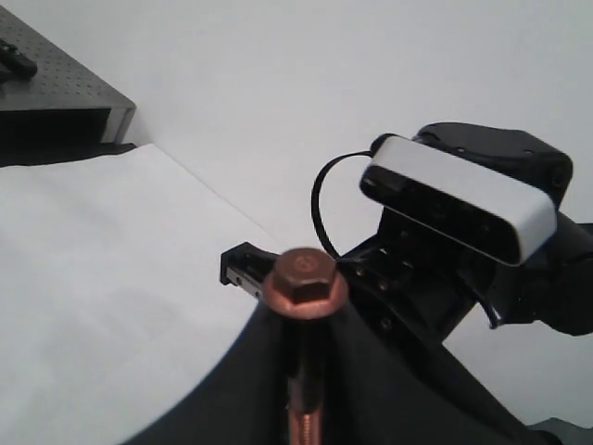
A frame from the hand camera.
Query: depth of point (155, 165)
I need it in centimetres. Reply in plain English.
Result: From the lens, point (155, 165) is about 80 centimetres away.
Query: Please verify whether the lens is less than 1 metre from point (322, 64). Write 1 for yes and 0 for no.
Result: 1
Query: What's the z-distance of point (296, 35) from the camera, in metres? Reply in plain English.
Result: The range from the camera to point (296, 35) is 0.72 metres.
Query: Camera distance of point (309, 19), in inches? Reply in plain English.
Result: In this image, the depth of point (309, 19) is roughly 28 inches.
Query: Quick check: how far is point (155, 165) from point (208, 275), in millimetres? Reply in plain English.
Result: From point (155, 165) to point (208, 275) it is 270 millimetres.
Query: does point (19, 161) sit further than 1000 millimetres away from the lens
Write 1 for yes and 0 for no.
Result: 0
